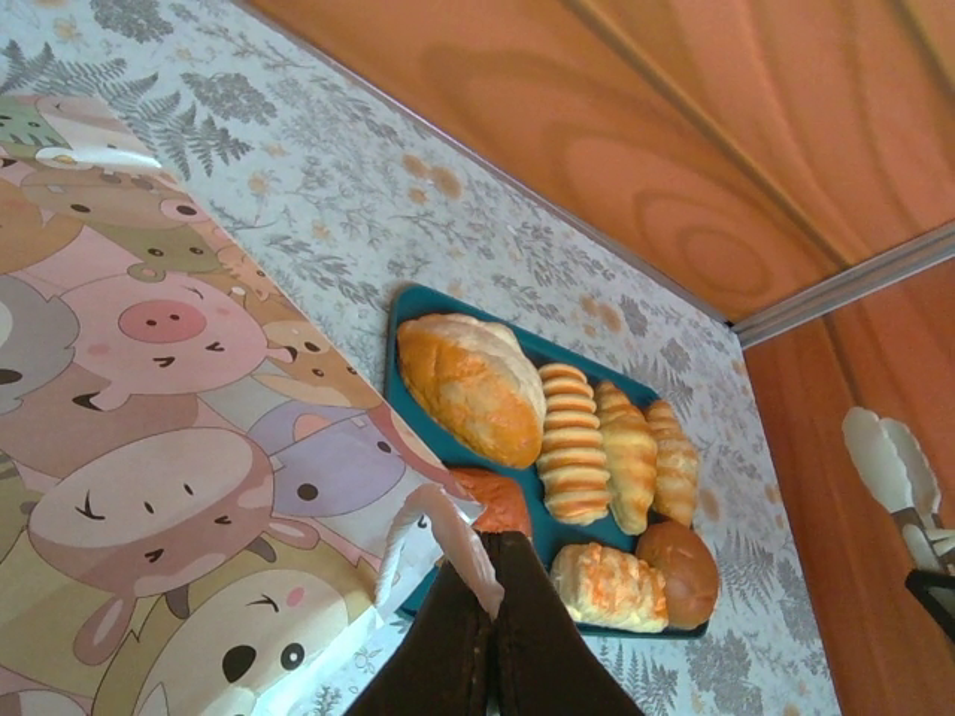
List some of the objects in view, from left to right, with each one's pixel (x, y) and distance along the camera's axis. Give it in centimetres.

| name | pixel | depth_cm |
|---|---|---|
| teal tray | [412, 302] | 50.0 |
| round bread loaf | [473, 378] | 43.2 |
| round bread loaf | [502, 497] | 43.6 |
| spiral bread roll | [572, 470] | 48.8 |
| spiral bread roll | [630, 448] | 54.5 |
| spiral bread roll | [678, 467] | 59.0 |
| round bread loaf | [688, 567] | 51.9 |

